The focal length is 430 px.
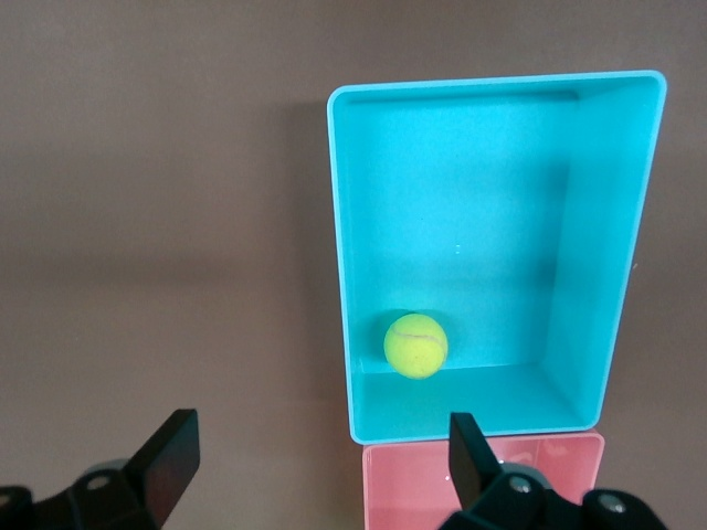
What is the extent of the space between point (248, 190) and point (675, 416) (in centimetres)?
58.4

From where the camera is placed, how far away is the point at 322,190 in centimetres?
41.9

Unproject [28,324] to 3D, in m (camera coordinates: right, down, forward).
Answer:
(-0.357, 0.062, 0.461)

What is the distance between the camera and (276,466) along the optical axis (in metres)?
0.544

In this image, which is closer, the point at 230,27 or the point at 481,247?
the point at 230,27

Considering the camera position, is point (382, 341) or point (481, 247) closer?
point (481, 247)

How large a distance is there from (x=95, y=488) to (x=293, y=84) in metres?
0.354

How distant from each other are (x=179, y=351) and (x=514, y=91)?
0.429m

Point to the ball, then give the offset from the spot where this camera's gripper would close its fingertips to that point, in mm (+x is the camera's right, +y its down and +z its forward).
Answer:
[417,346], offset (70, 18, 253)

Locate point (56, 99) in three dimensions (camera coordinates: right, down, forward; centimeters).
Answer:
(-26.9, -15.0, 38.1)

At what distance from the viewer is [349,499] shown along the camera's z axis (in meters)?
0.568

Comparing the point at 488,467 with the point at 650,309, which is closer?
the point at 488,467

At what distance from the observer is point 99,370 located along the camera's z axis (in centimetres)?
48.4

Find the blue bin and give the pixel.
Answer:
(344, 221)

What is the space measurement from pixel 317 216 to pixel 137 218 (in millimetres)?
179

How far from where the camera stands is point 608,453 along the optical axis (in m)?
0.552

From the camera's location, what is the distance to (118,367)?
48.3cm

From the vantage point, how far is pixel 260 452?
535mm

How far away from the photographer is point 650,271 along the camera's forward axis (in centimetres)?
46.0
